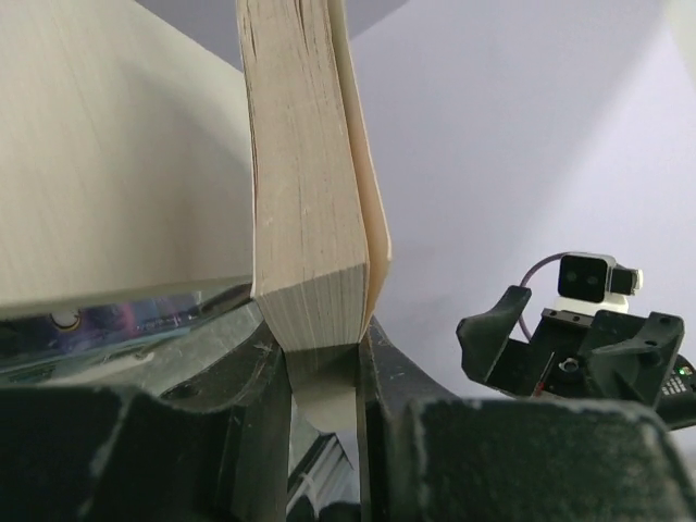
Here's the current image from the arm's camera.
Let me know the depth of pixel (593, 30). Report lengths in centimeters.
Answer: ~71.6 centimeters
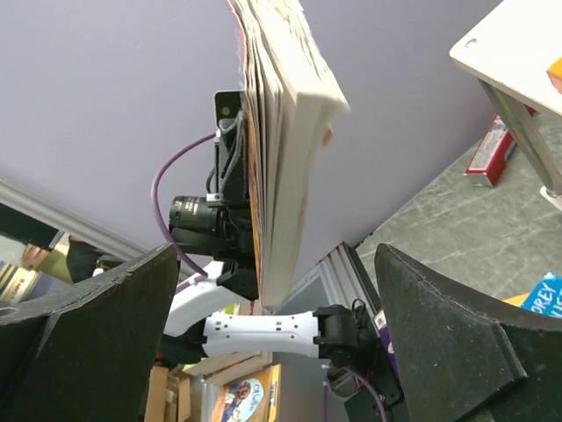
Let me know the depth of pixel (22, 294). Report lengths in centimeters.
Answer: ~236.4 centimeters
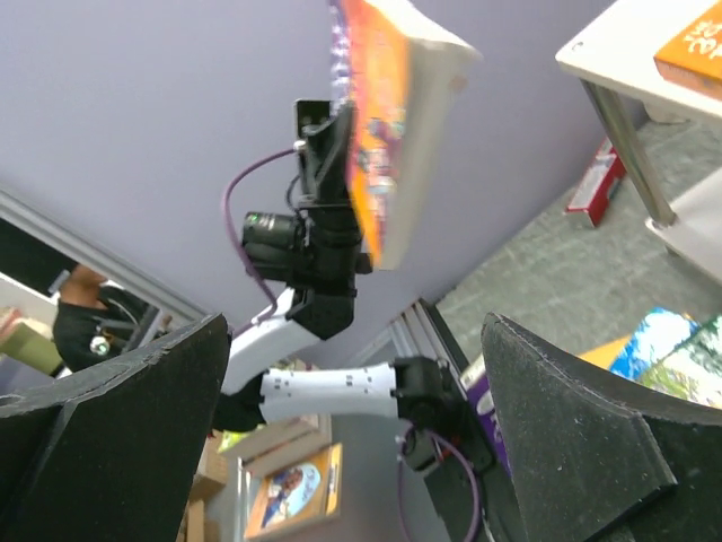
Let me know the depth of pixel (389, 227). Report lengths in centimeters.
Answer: ~23.7 centimeters
